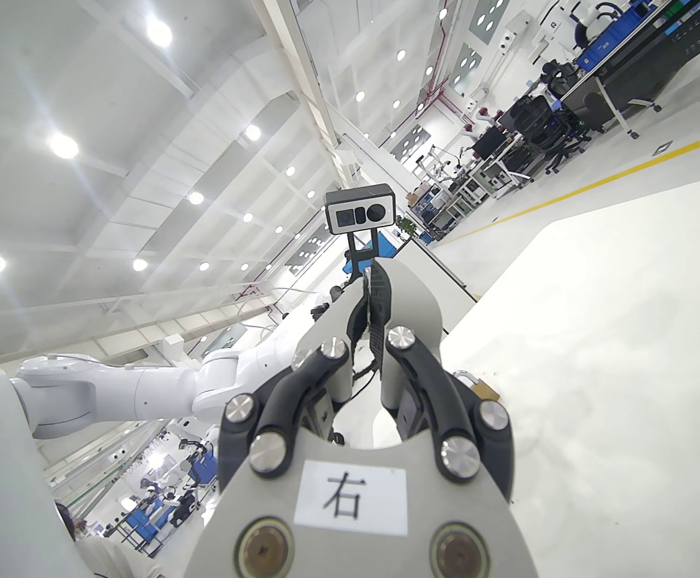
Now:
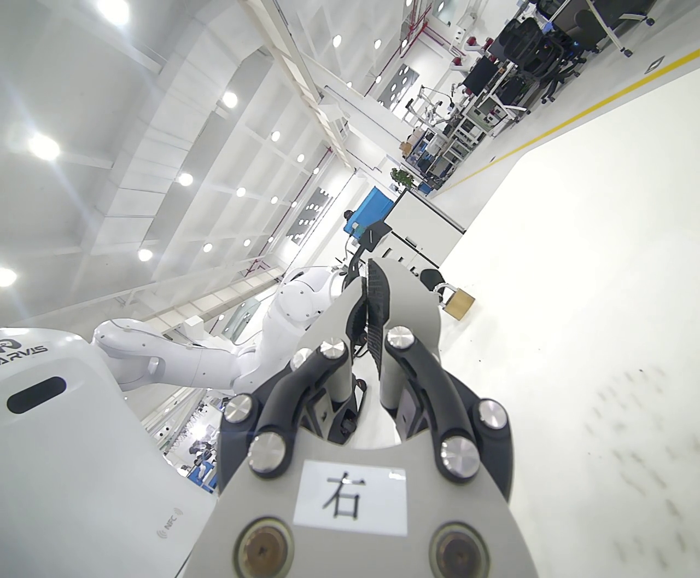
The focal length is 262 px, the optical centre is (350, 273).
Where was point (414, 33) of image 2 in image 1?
[430, 99]
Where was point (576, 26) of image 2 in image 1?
[584, 107]
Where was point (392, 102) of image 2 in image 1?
[403, 156]
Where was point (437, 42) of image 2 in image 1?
[450, 110]
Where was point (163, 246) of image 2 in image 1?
[160, 258]
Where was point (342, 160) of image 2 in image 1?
hidden
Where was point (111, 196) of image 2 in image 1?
[118, 203]
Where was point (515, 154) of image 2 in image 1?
[518, 218]
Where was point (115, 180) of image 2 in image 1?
[126, 189]
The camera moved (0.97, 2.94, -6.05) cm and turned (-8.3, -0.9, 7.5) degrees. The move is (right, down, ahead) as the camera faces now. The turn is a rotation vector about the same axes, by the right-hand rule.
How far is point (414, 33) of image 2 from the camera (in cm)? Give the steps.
In image 1: (430, 99)
Lens distortion: too large to triangulate
Depth by eye ~ 615.8 cm
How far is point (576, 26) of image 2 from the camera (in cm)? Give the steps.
In image 1: (584, 107)
Lens distortion: too large to triangulate
Depth by eye ~ 252.0 cm
